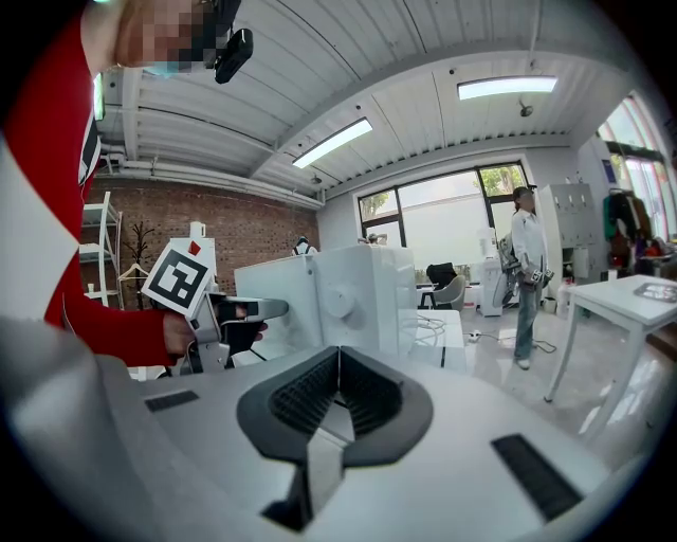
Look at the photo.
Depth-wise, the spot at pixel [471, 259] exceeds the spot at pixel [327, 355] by 2.27 metres.
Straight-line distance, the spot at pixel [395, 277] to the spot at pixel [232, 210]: 2.89 metres.
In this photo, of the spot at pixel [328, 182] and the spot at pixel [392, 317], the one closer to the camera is the spot at pixel [392, 317].
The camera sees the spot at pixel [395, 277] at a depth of 0.25 metres.
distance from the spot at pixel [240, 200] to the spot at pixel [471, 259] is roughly 4.15 metres
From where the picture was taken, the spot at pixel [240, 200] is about 2.36 metres away.
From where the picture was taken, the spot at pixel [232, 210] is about 2.24 metres away.
